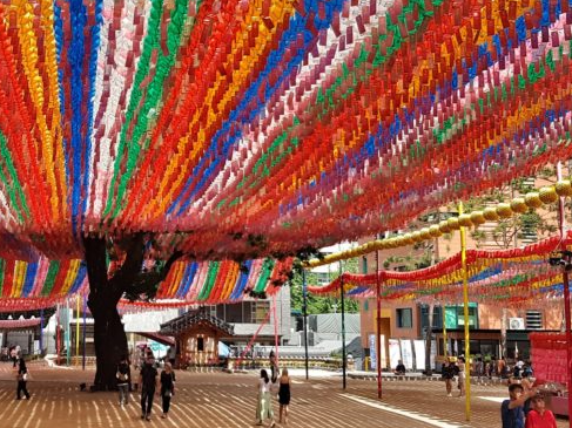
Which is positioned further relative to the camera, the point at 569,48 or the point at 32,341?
the point at 32,341

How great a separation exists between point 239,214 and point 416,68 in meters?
8.41

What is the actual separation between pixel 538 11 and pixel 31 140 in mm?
6365

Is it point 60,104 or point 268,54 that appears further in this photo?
point 60,104

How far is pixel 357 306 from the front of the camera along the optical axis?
5566 centimetres

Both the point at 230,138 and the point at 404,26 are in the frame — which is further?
the point at 230,138

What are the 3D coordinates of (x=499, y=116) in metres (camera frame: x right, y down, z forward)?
(2.42, -1.13, 10.06)

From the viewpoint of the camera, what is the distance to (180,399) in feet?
70.3

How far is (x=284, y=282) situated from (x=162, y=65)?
23234 mm

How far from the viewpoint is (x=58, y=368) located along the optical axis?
3728 centimetres

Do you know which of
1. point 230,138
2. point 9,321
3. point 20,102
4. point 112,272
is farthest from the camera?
point 9,321

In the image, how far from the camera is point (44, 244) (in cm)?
2136

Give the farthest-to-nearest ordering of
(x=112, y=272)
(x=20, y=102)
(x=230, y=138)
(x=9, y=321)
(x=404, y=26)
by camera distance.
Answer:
(x=9, y=321) > (x=112, y=272) > (x=230, y=138) > (x=20, y=102) > (x=404, y=26)

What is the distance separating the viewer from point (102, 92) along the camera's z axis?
9096mm

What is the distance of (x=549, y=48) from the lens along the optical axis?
7929mm

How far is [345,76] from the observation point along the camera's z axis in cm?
862

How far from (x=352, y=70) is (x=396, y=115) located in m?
1.66

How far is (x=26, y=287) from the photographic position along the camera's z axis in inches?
1296

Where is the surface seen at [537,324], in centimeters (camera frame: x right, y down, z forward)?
(1307, 574, 4721)

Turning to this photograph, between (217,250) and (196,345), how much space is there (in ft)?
68.8

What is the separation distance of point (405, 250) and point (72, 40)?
47.0 m

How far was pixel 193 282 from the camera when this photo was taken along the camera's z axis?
35.2 meters

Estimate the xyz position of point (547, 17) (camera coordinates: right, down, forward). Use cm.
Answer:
(210, -160, 711)
